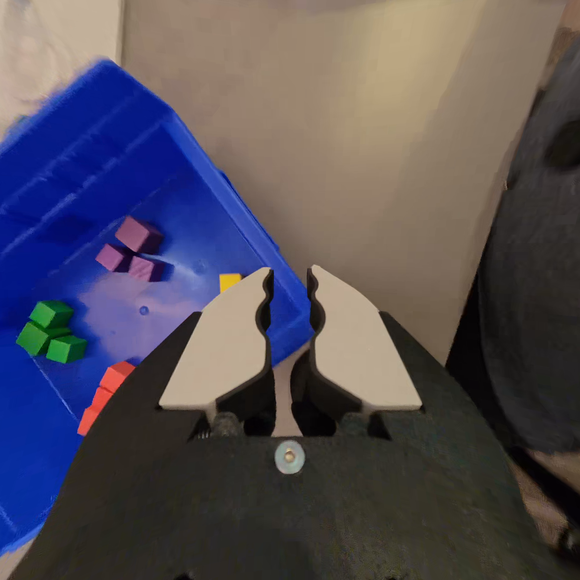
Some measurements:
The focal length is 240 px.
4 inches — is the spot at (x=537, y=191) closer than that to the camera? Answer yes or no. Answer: No.
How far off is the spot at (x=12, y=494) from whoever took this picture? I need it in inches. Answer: Approx. 7.8 inches.
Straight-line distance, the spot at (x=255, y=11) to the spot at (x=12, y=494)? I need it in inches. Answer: Approx. 19.1 inches.
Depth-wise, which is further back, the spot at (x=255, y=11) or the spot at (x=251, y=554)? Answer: The spot at (x=255, y=11).
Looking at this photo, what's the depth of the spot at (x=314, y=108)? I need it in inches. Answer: Approx. 9.5 inches.
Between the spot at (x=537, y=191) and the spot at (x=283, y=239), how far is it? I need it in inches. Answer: Approx. 8.6 inches.
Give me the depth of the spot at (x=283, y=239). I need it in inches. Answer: Approx. 9.8 inches.
